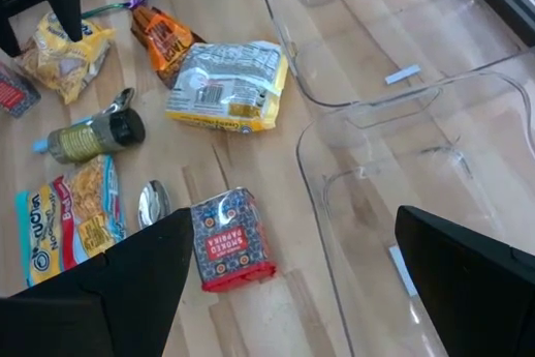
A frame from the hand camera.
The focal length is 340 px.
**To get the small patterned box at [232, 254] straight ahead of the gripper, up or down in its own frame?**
In the end effector's frame, pointing straight at the small patterned box at [232, 254] requires the gripper to move down.

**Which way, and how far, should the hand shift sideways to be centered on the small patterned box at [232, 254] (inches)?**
To be in line with the small patterned box at [232, 254], the fingertips should slide 1.8 inches to the left.

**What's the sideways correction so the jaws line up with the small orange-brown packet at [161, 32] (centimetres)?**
The left-right offset of the small orange-brown packet at [161, 32] with respect to the end effector is 15.9 centimetres to the left.

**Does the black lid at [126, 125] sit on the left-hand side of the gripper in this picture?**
Yes

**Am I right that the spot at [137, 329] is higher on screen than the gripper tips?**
No.

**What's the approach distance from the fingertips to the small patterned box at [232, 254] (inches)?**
The forward distance from the fingertips along the gripper's pointing direction to the small patterned box at [232, 254] is 6.2 inches.

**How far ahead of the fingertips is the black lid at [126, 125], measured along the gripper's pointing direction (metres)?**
For the fingertips to be even with the black lid at [126, 125], the arm must advance 0.285 metres.

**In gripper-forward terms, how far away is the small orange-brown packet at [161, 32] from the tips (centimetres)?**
The along-axis distance from the fingertips to the small orange-brown packet at [161, 32] works out to 39.0 centimetres.

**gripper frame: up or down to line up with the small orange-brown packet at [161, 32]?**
In gripper coordinates, the vertical direction toward the small orange-brown packet at [161, 32] is up.

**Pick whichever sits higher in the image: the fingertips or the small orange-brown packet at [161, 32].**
The small orange-brown packet at [161, 32] is higher in the image.

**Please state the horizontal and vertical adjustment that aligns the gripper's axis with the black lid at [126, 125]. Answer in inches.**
Aligning the claw with the black lid at [126, 125] in the gripper's frame takes 7.0 inches to the left and 1.4 inches down.

